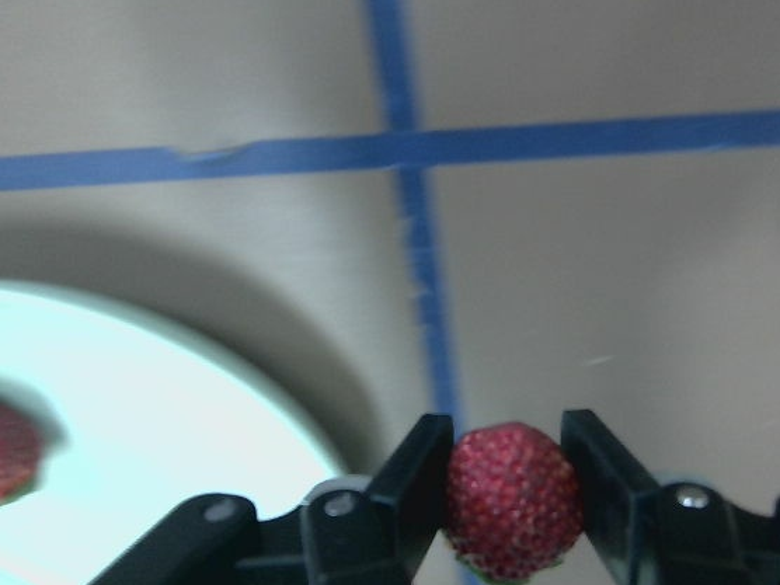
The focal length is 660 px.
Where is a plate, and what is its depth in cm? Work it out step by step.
Pixel: (155, 417)
Opposite edges: (46, 452), (335, 452)
Size in pixels = 335 − 46 = 289 px
Actual size ≈ 10.1 cm
Depth = focal length × actual size / size in pixels = 660 × 10.1 / 289 = 23.1 cm
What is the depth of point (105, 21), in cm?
15.8
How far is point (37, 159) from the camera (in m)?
0.18
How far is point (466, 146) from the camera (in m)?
0.17
